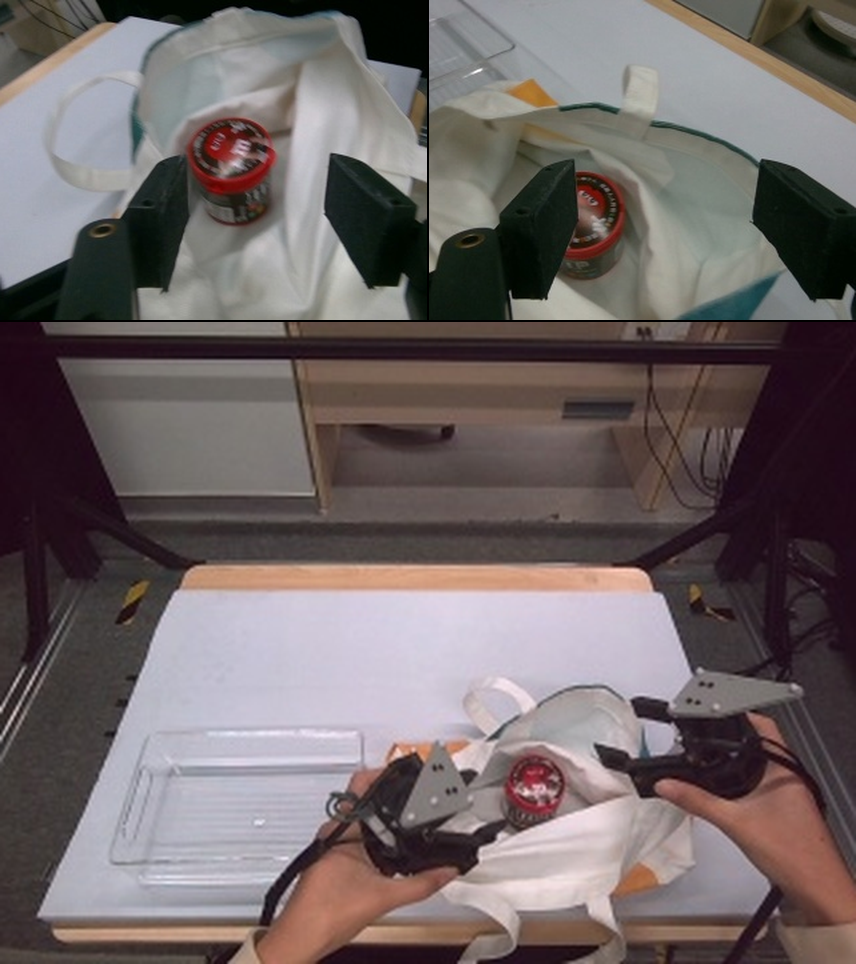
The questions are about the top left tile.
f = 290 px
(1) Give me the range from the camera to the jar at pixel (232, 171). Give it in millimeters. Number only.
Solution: 205
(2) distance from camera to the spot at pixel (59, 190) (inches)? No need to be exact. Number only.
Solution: 12
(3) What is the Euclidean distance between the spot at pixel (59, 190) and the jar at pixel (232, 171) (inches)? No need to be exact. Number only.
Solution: 8
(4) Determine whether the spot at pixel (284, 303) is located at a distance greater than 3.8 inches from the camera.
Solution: yes
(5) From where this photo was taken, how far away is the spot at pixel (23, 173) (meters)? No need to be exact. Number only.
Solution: 0.34
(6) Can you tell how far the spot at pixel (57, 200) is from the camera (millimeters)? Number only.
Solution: 304
